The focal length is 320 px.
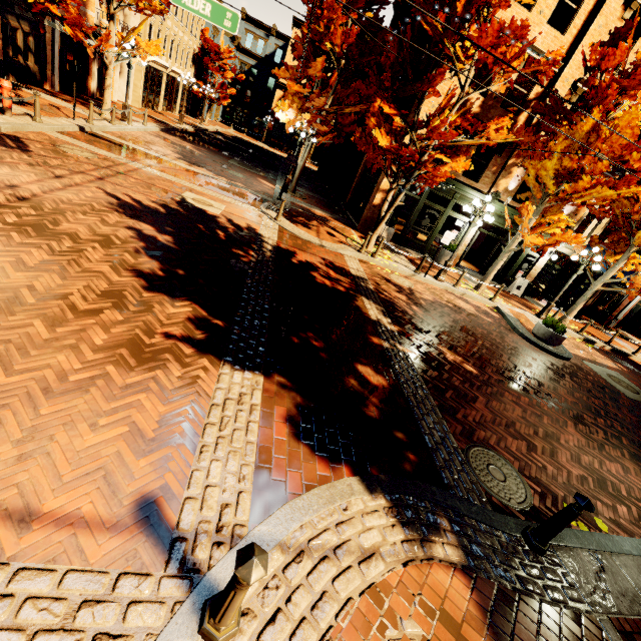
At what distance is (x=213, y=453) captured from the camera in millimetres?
3309

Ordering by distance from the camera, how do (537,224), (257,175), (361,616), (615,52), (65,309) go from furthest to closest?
(257,175) > (537,224) > (615,52) > (65,309) > (361,616)

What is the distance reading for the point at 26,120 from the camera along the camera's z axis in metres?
10.3

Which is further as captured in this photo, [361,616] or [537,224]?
[537,224]

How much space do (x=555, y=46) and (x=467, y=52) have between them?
5.51 m

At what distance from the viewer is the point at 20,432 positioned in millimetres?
2795

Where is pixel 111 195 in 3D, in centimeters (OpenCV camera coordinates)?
(-530, -316, 813)

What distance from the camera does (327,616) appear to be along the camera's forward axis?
2.49 metres

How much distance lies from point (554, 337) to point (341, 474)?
11.2 meters

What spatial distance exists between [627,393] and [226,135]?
39.9 meters

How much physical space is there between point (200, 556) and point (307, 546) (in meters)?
0.91

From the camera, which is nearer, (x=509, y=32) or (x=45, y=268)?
(x=45, y=268)

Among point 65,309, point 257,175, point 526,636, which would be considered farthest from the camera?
point 257,175

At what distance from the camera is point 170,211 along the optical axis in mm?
8789

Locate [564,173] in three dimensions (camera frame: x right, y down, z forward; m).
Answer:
(8.87, -5.34, 11.66)

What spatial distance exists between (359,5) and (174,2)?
9111mm

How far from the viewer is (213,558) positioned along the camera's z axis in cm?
255

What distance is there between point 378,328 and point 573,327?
15025 millimetres

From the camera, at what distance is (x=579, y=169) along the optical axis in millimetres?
11586

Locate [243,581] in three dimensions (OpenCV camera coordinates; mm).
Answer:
(-431, 1467, 1802)

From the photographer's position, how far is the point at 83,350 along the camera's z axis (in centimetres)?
379

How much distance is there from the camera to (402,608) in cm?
276
